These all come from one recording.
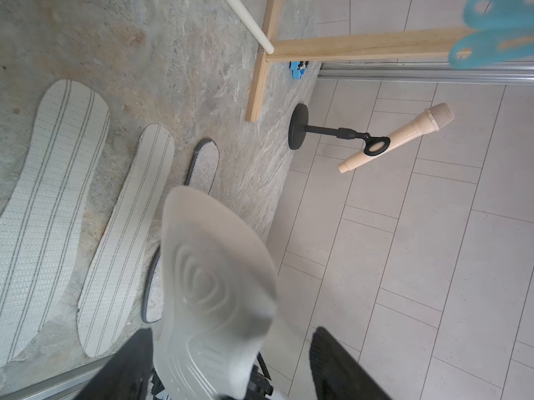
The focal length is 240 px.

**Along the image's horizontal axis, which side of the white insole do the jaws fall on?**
right

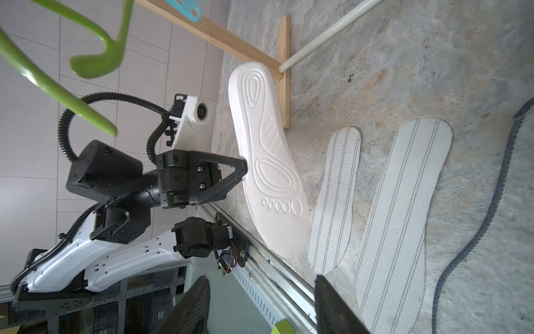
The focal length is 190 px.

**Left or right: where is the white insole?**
right

